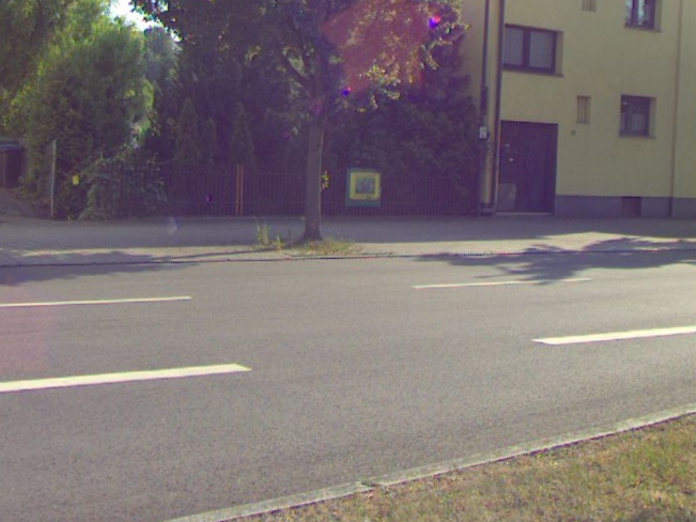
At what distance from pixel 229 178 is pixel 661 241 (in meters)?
8.61

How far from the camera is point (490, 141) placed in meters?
25.3

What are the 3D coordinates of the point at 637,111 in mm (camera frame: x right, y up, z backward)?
(7713, 3881, -28874)

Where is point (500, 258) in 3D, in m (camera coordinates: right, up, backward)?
(2.24, 0.06, -15.98)

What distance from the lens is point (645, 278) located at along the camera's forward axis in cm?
1375

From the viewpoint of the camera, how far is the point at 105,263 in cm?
1321

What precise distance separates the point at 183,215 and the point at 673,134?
50.1 feet

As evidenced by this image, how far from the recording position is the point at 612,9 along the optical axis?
27.4m

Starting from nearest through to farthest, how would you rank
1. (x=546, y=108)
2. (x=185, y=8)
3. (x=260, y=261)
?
(x=260, y=261) → (x=185, y=8) → (x=546, y=108)

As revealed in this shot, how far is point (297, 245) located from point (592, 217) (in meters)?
10.5

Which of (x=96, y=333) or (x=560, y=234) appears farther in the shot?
(x=560, y=234)

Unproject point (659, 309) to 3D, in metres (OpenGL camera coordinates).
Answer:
(3.07, -0.44, -10.95)

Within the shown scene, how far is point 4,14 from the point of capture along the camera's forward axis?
86.3 feet

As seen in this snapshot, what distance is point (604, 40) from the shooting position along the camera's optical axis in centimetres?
2737

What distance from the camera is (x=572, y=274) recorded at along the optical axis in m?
14.2

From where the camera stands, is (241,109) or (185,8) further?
(241,109)

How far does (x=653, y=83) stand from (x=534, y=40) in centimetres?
399

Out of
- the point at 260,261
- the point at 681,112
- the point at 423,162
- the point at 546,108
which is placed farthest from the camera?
the point at 681,112

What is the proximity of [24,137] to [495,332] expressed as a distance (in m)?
15.9

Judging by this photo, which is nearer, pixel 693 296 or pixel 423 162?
pixel 693 296

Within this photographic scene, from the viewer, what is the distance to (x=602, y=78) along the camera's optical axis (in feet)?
90.3

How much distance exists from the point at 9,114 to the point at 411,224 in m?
12.7

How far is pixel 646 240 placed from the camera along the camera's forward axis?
68.6 feet
